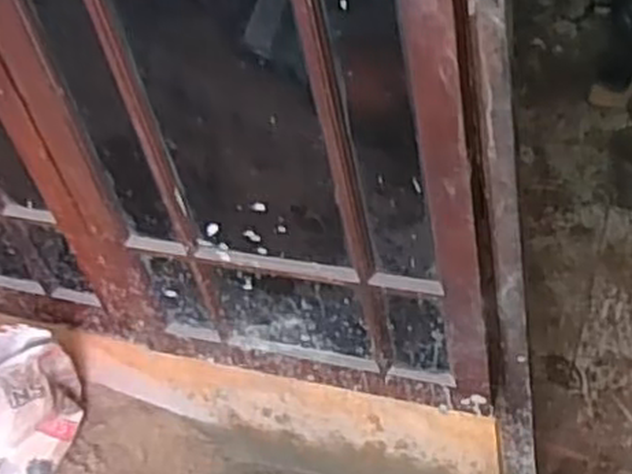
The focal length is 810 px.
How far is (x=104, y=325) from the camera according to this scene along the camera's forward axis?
1.700m

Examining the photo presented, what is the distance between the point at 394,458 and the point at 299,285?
1.502ft

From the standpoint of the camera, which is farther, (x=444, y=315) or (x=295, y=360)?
(x=295, y=360)

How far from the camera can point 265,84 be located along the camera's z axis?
2423mm

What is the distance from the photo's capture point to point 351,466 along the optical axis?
168.4 cm

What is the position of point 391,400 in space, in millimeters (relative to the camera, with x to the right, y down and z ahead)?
(139, 301, 1479)

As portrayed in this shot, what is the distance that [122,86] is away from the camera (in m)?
1.216

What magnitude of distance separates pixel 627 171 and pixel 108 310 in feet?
4.484

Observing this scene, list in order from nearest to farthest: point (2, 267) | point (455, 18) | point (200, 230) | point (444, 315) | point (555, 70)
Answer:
point (455, 18), point (444, 315), point (200, 230), point (2, 267), point (555, 70)

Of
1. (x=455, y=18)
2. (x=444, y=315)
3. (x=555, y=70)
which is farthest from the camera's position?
(x=555, y=70)

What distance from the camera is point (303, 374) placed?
1.487m

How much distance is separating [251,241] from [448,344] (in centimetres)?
35.5

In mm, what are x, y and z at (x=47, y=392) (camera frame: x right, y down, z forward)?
(-477, 286, 1580)

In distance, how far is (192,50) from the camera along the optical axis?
2.321 meters

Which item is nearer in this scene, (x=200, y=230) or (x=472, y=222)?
(x=472, y=222)

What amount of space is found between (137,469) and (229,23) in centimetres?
123.6

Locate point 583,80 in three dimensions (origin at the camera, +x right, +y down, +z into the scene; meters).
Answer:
(0.920, -0.545, 2.722)

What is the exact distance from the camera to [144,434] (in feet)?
6.066

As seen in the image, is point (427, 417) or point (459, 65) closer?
point (459, 65)

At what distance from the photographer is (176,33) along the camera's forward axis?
2.298 metres

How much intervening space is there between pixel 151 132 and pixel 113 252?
0.305m

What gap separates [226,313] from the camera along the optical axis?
1.469 meters

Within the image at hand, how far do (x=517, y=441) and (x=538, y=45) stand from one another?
178.9 centimetres
